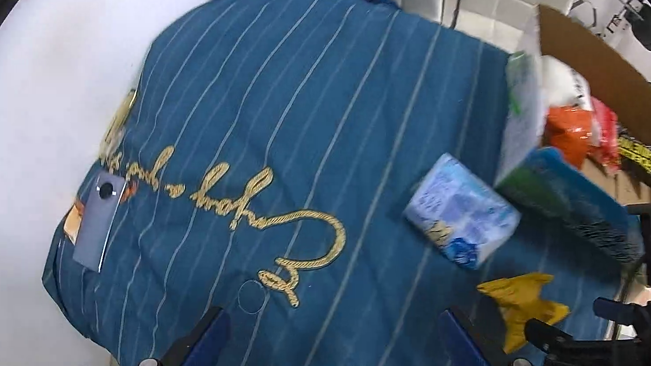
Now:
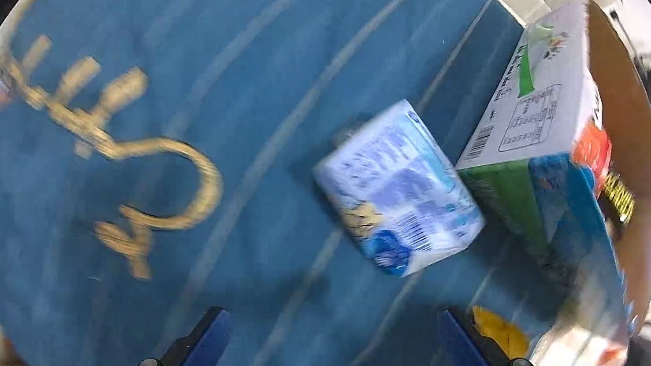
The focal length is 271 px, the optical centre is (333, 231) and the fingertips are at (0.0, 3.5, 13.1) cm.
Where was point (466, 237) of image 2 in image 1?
[510, 227]
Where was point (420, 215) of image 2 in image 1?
[474, 221]
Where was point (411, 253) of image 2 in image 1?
[475, 247]
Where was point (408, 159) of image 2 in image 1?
[456, 187]
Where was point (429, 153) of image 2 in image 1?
[468, 180]
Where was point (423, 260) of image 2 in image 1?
[485, 250]
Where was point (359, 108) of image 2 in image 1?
[419, 167]
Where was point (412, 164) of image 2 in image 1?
[459, 190]
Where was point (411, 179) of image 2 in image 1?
[461, 199]
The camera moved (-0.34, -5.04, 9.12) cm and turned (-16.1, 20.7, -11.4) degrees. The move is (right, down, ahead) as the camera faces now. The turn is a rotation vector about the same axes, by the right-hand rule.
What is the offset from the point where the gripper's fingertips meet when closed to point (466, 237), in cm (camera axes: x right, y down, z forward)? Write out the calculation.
In image 1: (510, 227)
Lens distortion: too large to triangulate
Depth ≈ 16.5 cm
Right of the camera ≈ 8.8 cm
Down from the camera ≈ 0.4 cm
From the fingertips = (right, down, depth) − fingertips = (8.8, 0.4, 16.5) − (0.0, 3.5, 13.1) = (8.8, -3.1, 3.4) cm
Would closing now pinch that exact spot? no
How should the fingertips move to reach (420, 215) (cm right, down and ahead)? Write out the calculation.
In image 1: (474, 221)
Lens distortion: large, but it mostly cancels out here
Corrected for the turn = (474, 221) rotated by (16.1, -20.7, 11.4) degrees = (375, 164)
Parallax in y = 164 − 215 = -51 px
Pixels from centre = 164 − 231 = -67 px
Depth = (focal length × move down − pixels from centre × move ahead) / parallax = (271 × (-5.04) − (-67) × 9.12) / (-51) = (-1365.84 − (-611.04)) / (-51) = -754.8 / (-51) = 14.8 cm
Right of the camera ≈ 5.0 cm
Down from the camera ≈ -0.9 cm
From the fingertips = (right, down, depth) − fingertips = (5.0, -0.9, 14.8) − (0.0, 3.5, 13.1) = (5.0, -4.4, 1.7) cm
Would closing now pinch that exact spot? no
